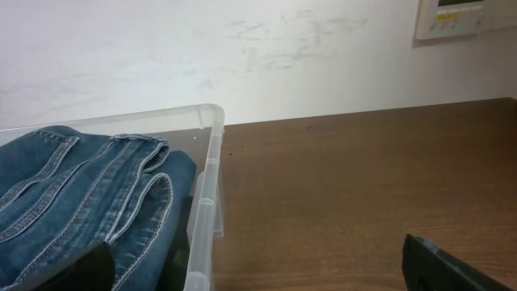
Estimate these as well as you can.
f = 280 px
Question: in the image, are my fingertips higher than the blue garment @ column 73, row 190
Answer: no

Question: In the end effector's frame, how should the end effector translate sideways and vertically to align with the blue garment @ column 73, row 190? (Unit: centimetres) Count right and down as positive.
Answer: -15.2, 5.9

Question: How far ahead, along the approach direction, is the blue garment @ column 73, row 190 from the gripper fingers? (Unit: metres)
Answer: 0.135

